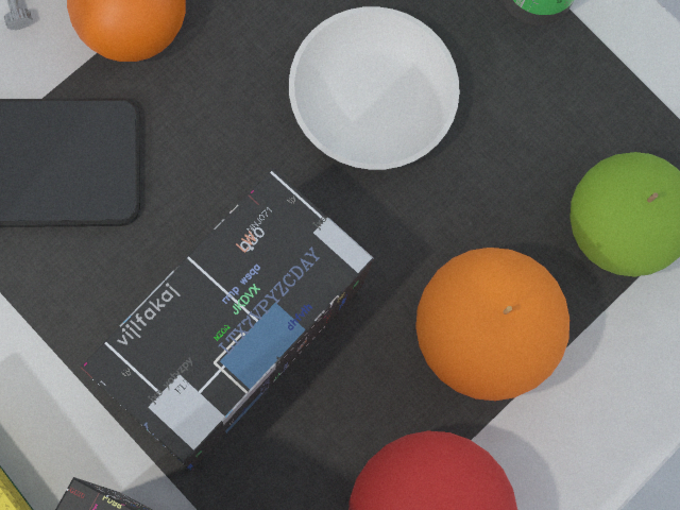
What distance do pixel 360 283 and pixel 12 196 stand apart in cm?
18.8

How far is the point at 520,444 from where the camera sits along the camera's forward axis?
2.260ft

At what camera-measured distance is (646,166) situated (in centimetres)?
66.6

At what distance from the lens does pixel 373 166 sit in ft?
2.276

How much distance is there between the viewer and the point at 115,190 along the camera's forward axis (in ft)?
2.279

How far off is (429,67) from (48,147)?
0.209 metres

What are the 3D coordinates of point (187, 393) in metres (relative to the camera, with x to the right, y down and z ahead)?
(-0.070, 0.064, 0.610)

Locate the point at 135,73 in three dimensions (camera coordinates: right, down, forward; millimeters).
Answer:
(-111, -98, 717)

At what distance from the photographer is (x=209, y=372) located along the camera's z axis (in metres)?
0.613

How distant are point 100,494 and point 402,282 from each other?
0.249 m

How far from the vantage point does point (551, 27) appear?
73.8 cm

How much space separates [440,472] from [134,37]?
0.268 meters

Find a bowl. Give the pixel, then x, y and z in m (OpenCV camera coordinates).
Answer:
[374,87], at (0.019, -0.091, 0.720)

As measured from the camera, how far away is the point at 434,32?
0.712 metres

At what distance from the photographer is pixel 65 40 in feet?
2.361

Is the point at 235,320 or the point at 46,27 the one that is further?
the point at 46,27

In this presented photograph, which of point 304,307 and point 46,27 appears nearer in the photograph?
point 304,307

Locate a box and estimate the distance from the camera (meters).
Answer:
(230, 319), 0.618 meters
